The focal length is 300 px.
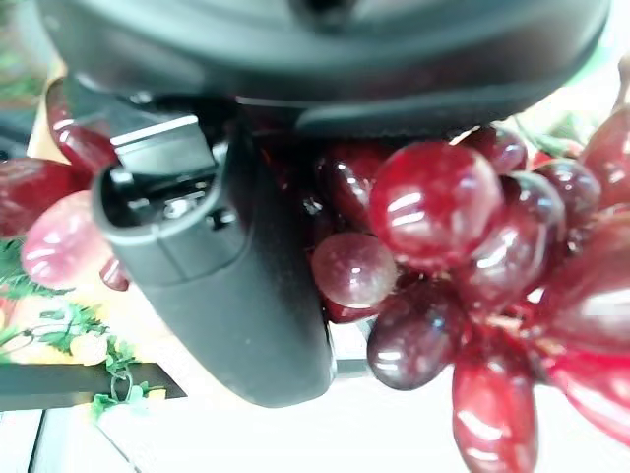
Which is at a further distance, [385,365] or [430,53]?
[385,365]

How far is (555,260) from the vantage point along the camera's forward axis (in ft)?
0.20

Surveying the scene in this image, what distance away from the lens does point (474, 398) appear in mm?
70

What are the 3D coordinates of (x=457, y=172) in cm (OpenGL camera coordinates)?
(2.6, 1.3, -5.3)

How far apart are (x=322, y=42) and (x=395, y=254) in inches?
1.53

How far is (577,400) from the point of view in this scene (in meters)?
0.06

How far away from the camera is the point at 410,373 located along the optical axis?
0.07 m

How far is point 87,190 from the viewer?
8.6 centimetres

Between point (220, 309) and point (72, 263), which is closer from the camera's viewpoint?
point (220, 309)

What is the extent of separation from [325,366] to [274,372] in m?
0.02

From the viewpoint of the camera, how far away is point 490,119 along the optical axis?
0.06m

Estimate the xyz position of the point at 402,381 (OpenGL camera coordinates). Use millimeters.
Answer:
(22, -33, -72)

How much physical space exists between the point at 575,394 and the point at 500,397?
1.5cm

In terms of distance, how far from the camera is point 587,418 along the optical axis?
0.06 meters

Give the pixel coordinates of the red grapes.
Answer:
[442,245]

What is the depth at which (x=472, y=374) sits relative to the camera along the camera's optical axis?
0.07 meters
